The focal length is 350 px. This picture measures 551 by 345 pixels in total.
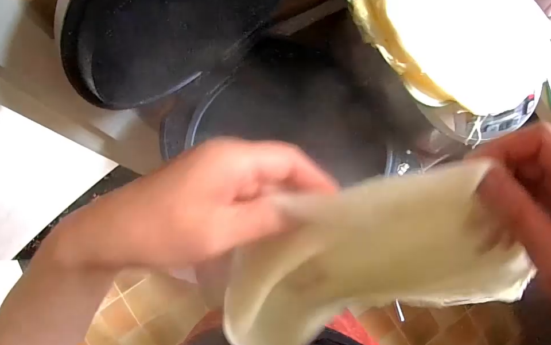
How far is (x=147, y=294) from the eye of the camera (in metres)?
1.226

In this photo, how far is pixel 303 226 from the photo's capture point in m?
0.202

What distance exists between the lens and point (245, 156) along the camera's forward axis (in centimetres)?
19.3

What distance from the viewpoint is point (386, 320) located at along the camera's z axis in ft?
4.041

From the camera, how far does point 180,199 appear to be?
0.565 ft

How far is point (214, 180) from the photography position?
183 millimetres

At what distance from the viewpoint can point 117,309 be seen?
1.259m

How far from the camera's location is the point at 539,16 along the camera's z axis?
0.442m

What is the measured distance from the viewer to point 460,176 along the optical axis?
0.168 meters
